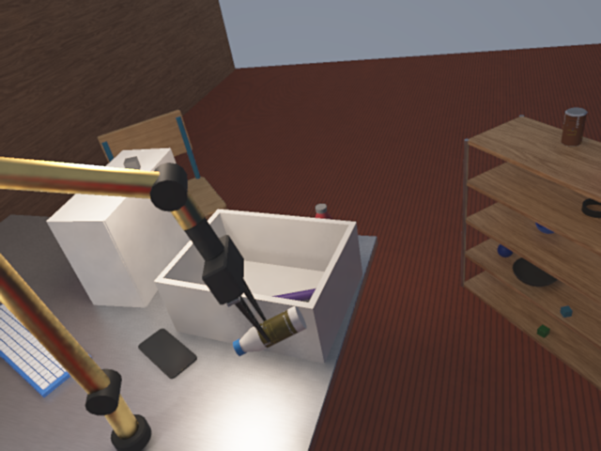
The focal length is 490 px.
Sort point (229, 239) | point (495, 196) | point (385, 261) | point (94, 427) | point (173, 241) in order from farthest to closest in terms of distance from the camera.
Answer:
point (385, 261)
point (495, 196)
point (173, 241)
point (94, 427)
point (229, 239)

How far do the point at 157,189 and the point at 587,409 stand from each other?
1.74m

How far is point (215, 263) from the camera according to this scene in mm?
796

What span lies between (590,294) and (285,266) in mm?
1069

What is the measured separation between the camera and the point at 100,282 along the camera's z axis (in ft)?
4.28

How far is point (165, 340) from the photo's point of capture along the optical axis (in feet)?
3.94

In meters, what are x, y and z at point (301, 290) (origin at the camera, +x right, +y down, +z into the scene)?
(0.004, 0.165, 1.238)

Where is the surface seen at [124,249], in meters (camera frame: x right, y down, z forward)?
(-0.446, 0.061, 1.236)

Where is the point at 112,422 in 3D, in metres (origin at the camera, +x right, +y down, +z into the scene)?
(-0.358, 0.374, 0.928)

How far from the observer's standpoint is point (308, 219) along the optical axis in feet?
4.06

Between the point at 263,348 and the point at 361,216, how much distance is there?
2105 millimetres

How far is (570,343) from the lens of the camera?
1.95 metres

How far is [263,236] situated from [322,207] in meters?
0.18

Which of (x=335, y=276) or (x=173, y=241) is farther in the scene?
(x=173, y=241)

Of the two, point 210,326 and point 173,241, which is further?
point 173,241

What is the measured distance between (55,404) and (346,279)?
72.3cm

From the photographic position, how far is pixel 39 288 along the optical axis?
147.9 centimetres

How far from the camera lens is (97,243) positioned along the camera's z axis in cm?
121.6

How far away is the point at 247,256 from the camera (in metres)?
1.40

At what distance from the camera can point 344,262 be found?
1.14m

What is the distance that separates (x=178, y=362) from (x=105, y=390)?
26.5 centimetres

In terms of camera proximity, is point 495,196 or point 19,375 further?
point 495,196

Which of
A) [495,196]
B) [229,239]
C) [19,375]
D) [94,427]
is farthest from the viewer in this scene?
[495,196]
